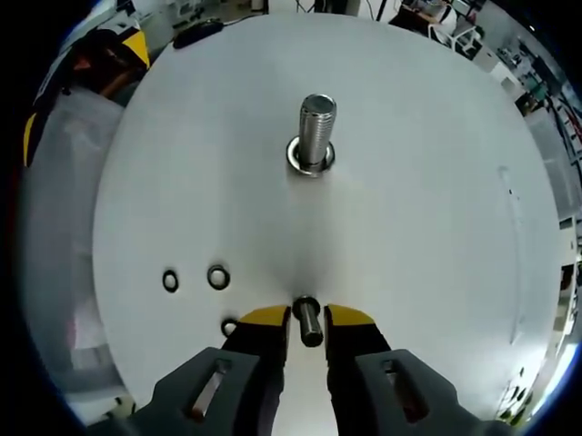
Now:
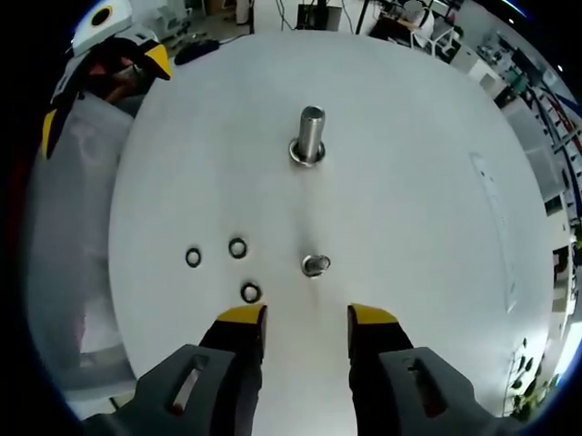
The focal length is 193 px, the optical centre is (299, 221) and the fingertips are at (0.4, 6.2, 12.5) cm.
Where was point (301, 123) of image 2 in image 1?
[301, 120]
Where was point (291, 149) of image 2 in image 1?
[290, 153]
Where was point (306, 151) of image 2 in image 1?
[310, 156]
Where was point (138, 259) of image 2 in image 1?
[122, 271]
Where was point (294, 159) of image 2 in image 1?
[293, 166]
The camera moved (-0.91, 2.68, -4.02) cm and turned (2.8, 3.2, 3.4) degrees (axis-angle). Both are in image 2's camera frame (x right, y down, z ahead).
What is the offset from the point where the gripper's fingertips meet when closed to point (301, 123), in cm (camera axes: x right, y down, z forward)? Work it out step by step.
Same point in image 1: (301, 120)
Lens distortion: small
Corrected for the turn = (301, 120) rotated by (-2.8, -3.2, -3.4) degrees = (285, 132)
Disparity in x = 285 - 301 = -16 px
Pixels from centre = 285 - 299 = -14 px
Depth = (focal length * move right - pixels from centre * move ahead) / disparity = (193 * (-0.91) - (-14) * (-4.02)) / (-16) = (-175.63 - 56.28) / (-16) = -231.91 / (-16) = 14.5 cm
Right of the camera: about 0.2 cm
Down from the camera: about -8.1 cm
Offset = (right, down, depth) - fingertips = (0.2, -8.1, 14.5) - (0.4, 6.2, 12.5) = (-0.2, -14.3, 2.0) cm
Between the fingers? no
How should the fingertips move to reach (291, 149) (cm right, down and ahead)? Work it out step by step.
Same point in image 1: (290, 153)
Lens distortion: small
Corrected for the turn = (290, 153) rotated by (-2.8, -3.2, -3.4) degrees = (276, 164)
Disparity in x = 276 - 291 = -15 px
Pixels from centre = 276 - 299 = -23 px
Depth = (focal length * move right - pixels from centre * move ahead) / disparity = (193 * (-0.91) - (-23) * (-4.02)) / (-15) = (-175.63 - 92.46) / (-15) = -268.09 / (-15) = 17.9 cm
Right of the camera: about -0.8 cm
Down from the camera: about -7.1 cm
Offset = (right, down, depth) - fingertips = (-0.8, -7.1, 17.9) - (0.4, 6.2, 12.5) = (-1.2, -13.3, 5.4) cm
Between the fingers? no
